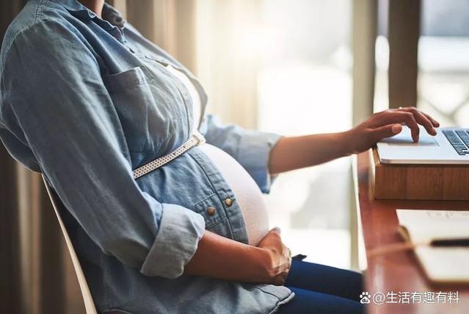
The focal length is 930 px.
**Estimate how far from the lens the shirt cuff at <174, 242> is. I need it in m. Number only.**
1.65

